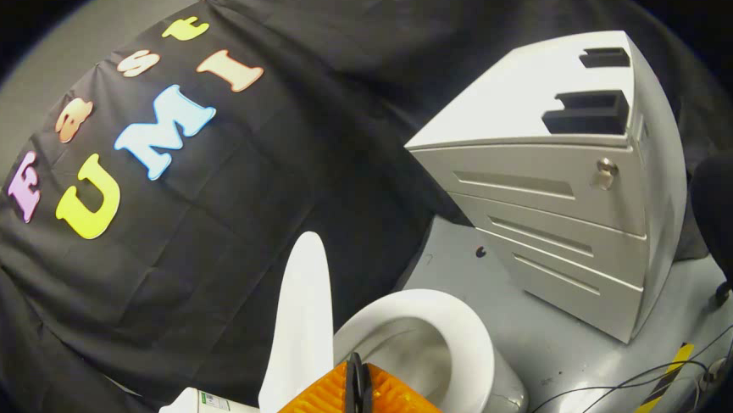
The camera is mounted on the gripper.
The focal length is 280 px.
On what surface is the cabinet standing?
A grey floor.

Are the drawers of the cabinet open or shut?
They are shut.

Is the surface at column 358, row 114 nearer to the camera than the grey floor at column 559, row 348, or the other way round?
The grey floor at column 559, row 348 is the nearer one.

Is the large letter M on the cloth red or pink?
Blue

